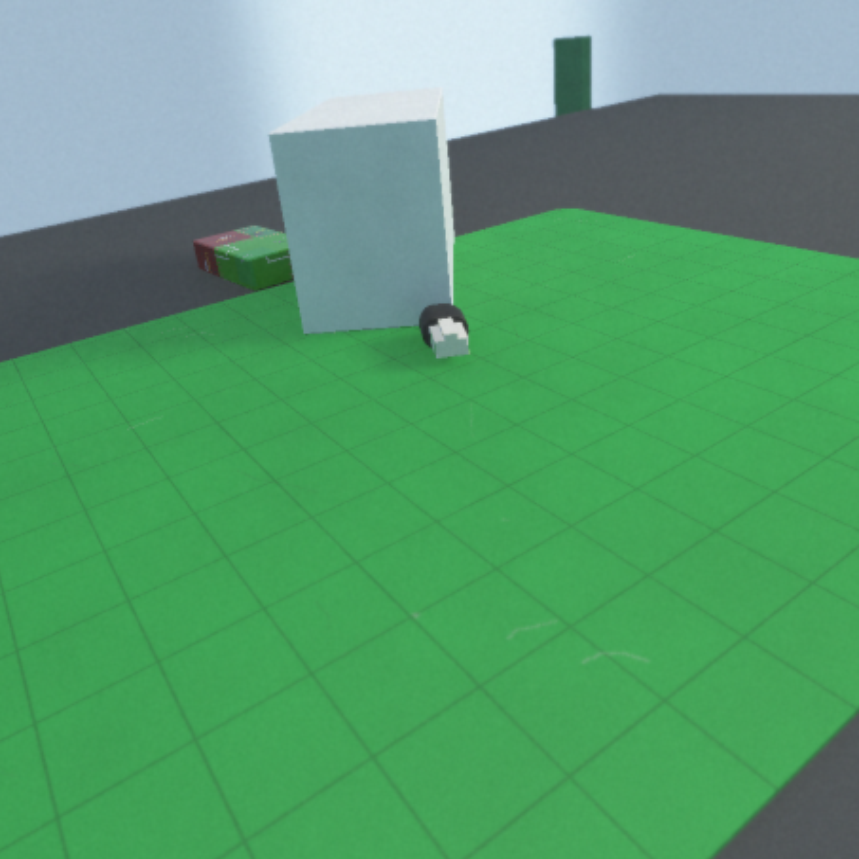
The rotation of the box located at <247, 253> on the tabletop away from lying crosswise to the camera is 50 deg.
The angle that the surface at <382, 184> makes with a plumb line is 0 deg.
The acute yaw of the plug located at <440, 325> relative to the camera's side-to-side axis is 83 deg.
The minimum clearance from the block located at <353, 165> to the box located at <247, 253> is 0.9 cm.
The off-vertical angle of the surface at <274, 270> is 0 deg.
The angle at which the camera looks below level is 29 deg.
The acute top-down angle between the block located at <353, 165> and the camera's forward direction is 5 deg.
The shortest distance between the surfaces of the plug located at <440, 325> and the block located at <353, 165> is 0.6 cm.
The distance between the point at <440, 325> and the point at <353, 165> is 6.6 cm.
